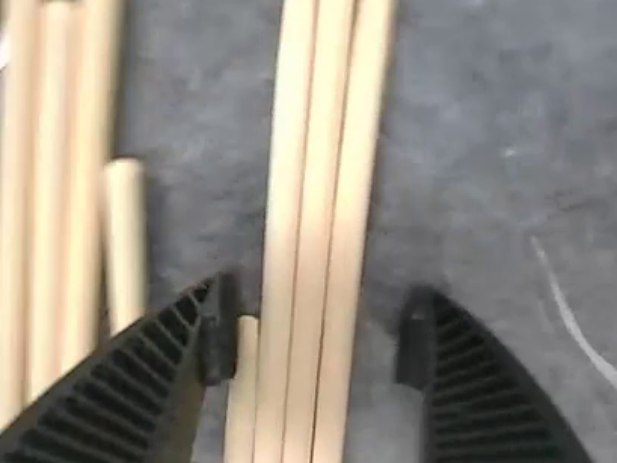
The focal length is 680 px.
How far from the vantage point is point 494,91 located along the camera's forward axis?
105mm

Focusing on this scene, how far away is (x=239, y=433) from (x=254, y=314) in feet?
0.077

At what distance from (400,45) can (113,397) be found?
6.6cm

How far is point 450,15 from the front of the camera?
0.101 meters

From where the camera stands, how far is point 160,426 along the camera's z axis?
0.094 metres

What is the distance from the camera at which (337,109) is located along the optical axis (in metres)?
0.105

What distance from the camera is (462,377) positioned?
0.330 ft

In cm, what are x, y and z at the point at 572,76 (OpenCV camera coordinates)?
(4.1, -2.4, 10.5)

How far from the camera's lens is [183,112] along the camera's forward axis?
0.105 metres

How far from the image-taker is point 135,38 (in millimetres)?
101

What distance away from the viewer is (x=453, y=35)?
102 millimetres

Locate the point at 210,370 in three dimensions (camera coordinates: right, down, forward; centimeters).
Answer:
(-1.6, 2.3, 11.4)

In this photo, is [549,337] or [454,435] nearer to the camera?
[454,435]

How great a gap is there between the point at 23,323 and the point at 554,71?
96 mm

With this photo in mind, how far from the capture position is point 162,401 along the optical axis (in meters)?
0.097

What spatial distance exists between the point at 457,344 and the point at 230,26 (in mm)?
59

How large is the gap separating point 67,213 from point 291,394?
1.97 inches

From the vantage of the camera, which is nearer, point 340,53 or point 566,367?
point 340,53

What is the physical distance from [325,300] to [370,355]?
13 millimetres

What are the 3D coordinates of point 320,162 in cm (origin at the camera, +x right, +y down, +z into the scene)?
(0.2, -1.1, 10.8)
